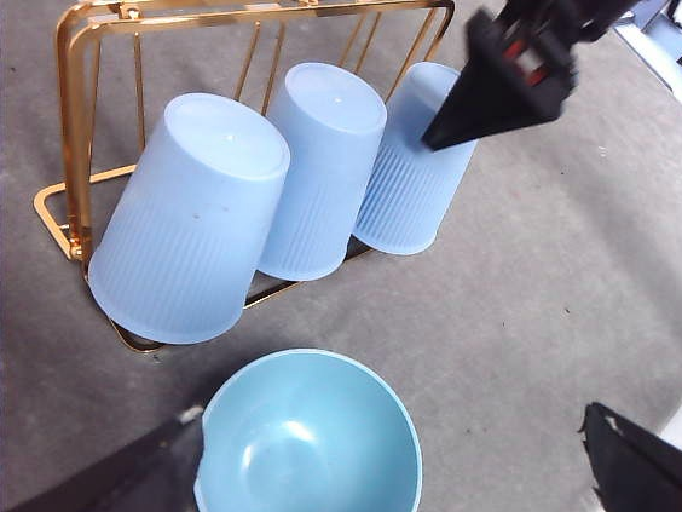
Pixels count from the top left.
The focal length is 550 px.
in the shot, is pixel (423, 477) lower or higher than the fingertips Pixel (423, 477) is lower in the shot.
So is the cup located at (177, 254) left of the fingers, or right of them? Left.
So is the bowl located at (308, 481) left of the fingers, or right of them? Left.
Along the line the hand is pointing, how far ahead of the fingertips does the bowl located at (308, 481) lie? Approximately 16.0cm.
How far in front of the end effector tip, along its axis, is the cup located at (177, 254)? Something like 13.9cm.
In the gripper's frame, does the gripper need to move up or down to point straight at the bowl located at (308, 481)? Move the gripper down.
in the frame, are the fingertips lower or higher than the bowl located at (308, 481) The fingertips are higher in the frame.
